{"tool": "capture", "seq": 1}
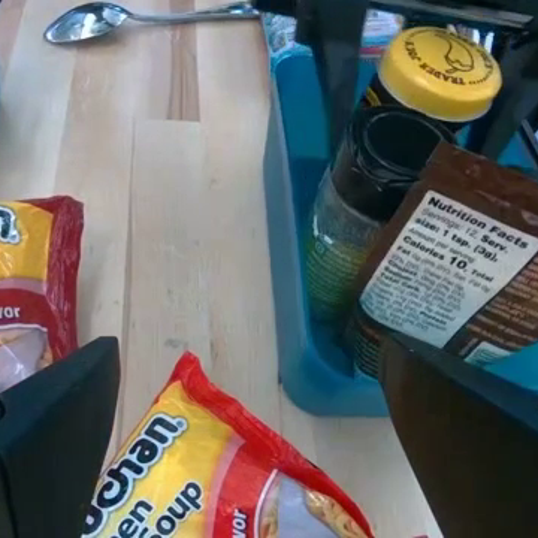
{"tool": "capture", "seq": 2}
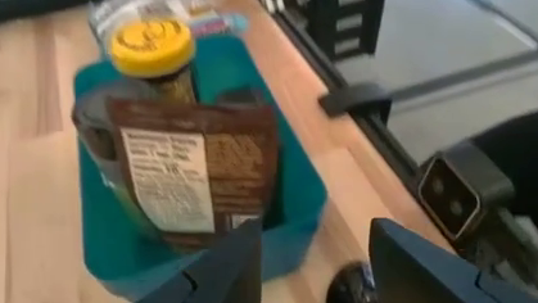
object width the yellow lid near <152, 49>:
1.9 inches
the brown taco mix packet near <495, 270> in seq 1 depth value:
6.6 inches
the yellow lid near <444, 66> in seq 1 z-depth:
7.7 inches
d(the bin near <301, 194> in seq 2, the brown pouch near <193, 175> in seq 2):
2.5 inches
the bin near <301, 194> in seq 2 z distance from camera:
9.3 inches
